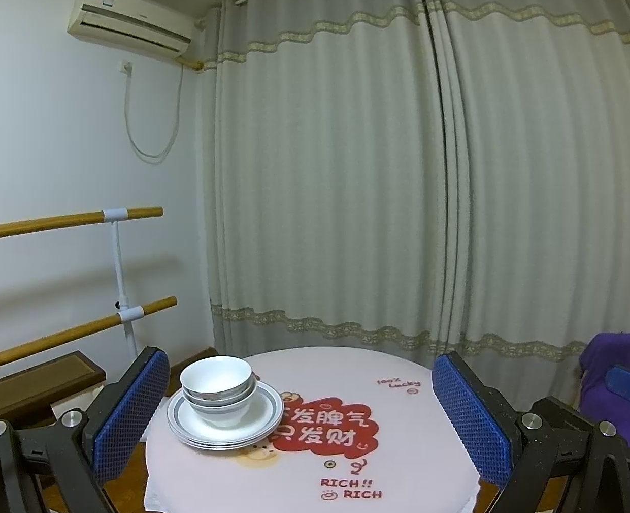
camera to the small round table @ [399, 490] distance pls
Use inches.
Looks like 11.3 in.
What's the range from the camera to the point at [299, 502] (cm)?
I'd estimate 27.9 cm.
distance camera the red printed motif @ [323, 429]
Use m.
Depth: 0.411 m.
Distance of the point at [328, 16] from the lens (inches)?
I'd say 51.9 in.
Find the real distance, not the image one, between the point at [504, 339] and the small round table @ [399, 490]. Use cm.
It comes to 127.5 cm.
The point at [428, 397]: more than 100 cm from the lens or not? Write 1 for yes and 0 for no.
0
